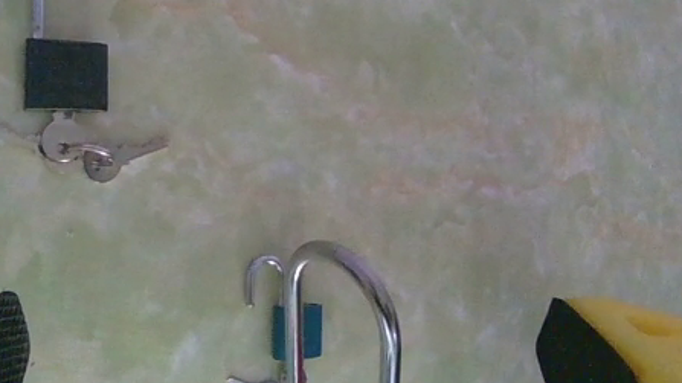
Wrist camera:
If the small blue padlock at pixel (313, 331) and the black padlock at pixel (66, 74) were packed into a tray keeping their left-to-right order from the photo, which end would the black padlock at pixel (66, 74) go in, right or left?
Left.
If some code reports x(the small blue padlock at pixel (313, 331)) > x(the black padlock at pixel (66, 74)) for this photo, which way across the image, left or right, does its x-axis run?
Right.
